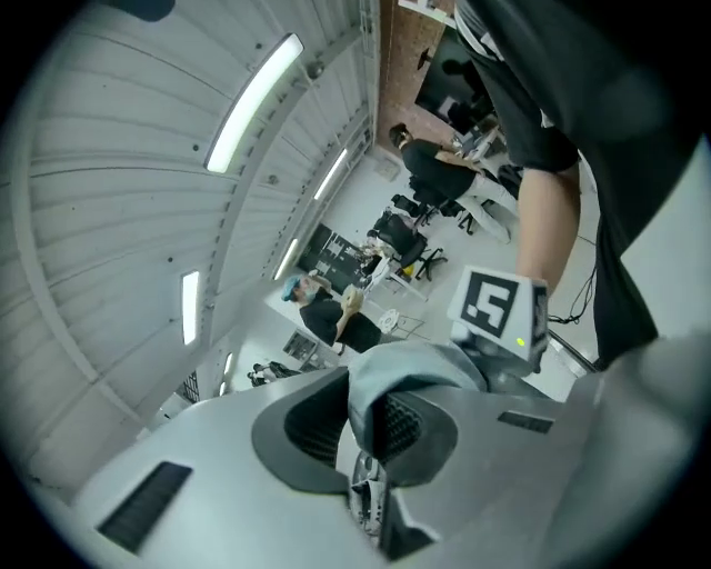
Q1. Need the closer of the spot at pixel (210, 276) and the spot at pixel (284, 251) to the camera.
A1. spot at pixel (210, 276)

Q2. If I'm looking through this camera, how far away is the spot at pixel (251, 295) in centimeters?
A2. 374

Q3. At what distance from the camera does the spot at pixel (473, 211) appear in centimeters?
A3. 139

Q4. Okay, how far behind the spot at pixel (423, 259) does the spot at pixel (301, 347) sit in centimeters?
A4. 134

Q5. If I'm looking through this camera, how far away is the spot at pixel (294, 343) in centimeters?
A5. 399

